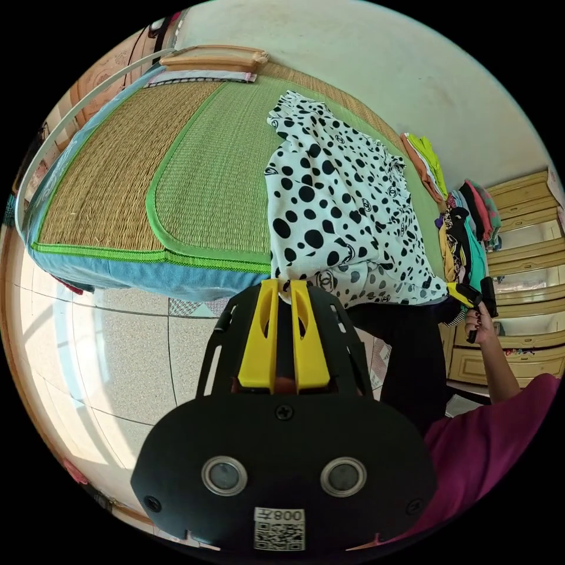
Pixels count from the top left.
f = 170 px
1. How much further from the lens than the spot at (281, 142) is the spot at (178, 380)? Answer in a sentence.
The spot at (178, 380) sits deeper in the scene than the spot at (281, 142), by 0.30 meters.
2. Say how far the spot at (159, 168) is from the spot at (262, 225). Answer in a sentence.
The 3D distance between the spot at (159, 168) and the spot at (262, 225) comes to 0.17 meters.
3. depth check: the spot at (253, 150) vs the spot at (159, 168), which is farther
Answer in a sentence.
Between the spot at (253, 150) and the spot at (159, 168), the more distant from the lens is the spot at (253, 150).
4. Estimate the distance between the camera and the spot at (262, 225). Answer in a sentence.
From where the picture was taken, the spot at (262, 225) is about 0.20 meters away.
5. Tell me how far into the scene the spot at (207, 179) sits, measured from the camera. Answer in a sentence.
Measured from the camera, the spot at (207, 179) is 0.18 meters away.
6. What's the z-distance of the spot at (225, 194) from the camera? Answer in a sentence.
The z-distance from the camera to the spot at (225, 194) is 0.18 meters.
